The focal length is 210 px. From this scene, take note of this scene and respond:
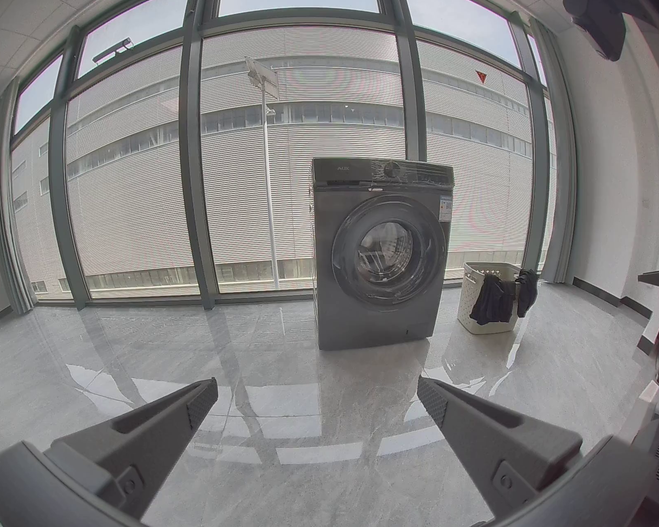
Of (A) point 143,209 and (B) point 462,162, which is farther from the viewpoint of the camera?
(B) point 462,162

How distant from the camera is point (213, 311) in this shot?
4.362ft

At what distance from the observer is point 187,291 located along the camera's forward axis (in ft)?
4.764

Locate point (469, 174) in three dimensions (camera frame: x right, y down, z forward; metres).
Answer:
(1.113, -0.712, 1.470)

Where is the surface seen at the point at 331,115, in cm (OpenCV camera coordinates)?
(2.7, -97.5, 124.7)

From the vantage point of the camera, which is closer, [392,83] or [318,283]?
[318,283]

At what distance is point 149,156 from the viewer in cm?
113.3

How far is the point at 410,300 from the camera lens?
0.931 metres

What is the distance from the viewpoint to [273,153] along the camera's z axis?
1276 millimetres

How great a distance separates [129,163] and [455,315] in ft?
8.342

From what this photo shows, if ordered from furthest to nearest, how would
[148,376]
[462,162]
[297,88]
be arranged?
[462,162]
[297,88]
[148,376]

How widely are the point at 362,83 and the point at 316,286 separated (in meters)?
1.392

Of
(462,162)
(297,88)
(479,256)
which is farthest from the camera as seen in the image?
(479,256)

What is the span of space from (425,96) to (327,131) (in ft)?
2.636

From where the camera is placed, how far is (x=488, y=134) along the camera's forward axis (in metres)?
1.391

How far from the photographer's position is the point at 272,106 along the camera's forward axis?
3.877 feet

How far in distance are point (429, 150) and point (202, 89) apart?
5.426 ft

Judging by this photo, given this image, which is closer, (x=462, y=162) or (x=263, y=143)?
(x=263, y=143)

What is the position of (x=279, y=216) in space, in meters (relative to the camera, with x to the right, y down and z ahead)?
(-0.335, -0.323, 1.400)

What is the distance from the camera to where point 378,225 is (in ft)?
2.812

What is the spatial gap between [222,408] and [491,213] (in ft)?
7.437

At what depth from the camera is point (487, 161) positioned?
1458 millimetres

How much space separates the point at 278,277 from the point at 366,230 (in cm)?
90.4
